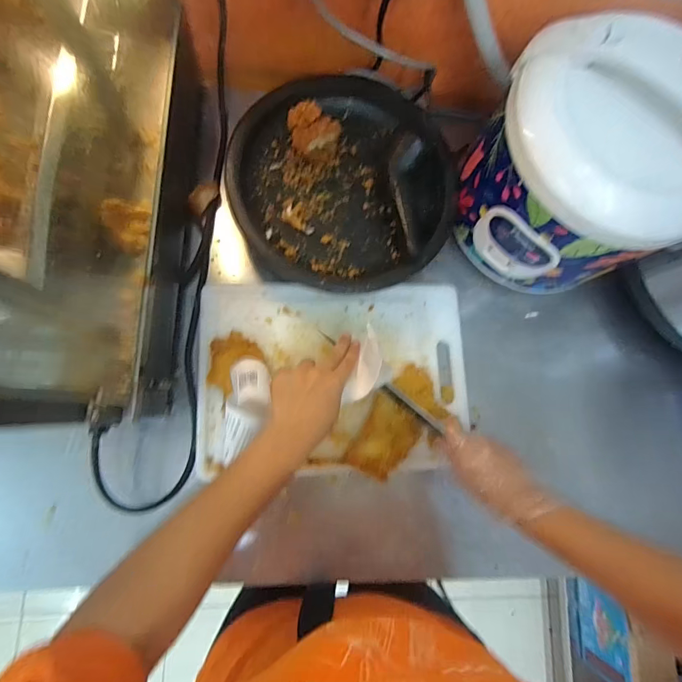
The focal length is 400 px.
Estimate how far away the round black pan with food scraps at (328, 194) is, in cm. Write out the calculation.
Opposite edges: (223, 184), (457, 184)
True span ≈ 30.5 cm
Apparent span = 457 - 223 = 234 px
Depth = focal length * true span / apparent span = 400 * 30.5 / 234 = 52.1 cm
